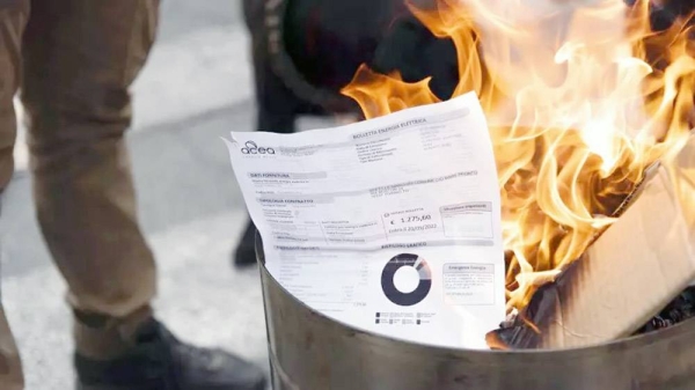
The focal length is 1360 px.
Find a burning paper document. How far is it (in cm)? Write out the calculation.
Location: (386, 221)
Edges: (228, 145), (504, 277)
Apparent size = √((504 − 228)² + (277 − 145)²) = 306 px
Physical size ≈ 25.5 cm
Depth = focal length × physical size ÷ apparent size = 1360 × 25.5 ÷ 306 = 113.3 cm
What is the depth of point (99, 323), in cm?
162.5
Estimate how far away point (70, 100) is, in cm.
145.2
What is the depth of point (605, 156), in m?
1.197
